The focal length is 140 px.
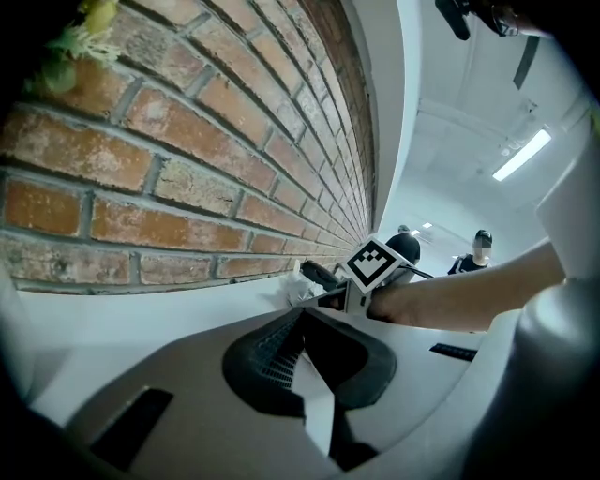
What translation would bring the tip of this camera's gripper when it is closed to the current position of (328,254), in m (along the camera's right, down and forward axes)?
(0.141, 0.028, 0.670)

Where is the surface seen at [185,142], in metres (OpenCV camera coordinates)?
(-0.128, -0.107, 0.111)

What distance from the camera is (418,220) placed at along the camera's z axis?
233.3 centimetres

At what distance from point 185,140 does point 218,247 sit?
0.522 feet

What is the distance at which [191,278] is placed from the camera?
189mm

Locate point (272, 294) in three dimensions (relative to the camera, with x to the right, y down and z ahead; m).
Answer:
(-0.068, 0.127, 0.310)

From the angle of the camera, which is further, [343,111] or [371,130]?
[371,130]

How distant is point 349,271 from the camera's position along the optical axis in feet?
0.62

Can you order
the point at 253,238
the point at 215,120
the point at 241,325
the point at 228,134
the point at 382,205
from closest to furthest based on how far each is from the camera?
the point at 241,325 < the point at 215,120 < the point at 228,134 < the point at 253,238 < the point at 382,205

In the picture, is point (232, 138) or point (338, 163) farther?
point (338, 163)

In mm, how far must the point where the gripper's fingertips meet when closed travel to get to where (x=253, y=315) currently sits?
166

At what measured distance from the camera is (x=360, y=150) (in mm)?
502

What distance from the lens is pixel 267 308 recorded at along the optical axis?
0.26 m

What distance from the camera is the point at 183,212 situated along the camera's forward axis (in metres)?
0.14

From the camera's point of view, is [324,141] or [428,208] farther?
[428,208]

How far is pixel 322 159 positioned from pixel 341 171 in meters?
0.15

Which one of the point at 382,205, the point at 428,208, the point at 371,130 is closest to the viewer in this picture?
the point at 371,130

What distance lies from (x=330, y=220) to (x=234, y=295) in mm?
451

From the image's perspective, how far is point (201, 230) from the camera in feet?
0.57

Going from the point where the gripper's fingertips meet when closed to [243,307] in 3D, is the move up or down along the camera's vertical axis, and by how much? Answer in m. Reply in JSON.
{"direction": "down", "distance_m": 0.067}

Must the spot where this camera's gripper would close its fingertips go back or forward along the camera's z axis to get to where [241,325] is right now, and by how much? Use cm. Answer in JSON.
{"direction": "back", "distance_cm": 3.4}

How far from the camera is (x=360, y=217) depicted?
1.12 meters

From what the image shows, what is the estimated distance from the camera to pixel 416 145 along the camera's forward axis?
177.6cm

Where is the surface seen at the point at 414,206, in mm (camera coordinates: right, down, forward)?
(2234, -662, 2331)

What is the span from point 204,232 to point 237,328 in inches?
6.38

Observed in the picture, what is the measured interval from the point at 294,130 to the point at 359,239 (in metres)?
1.62

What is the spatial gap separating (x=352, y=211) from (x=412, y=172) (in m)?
2.79
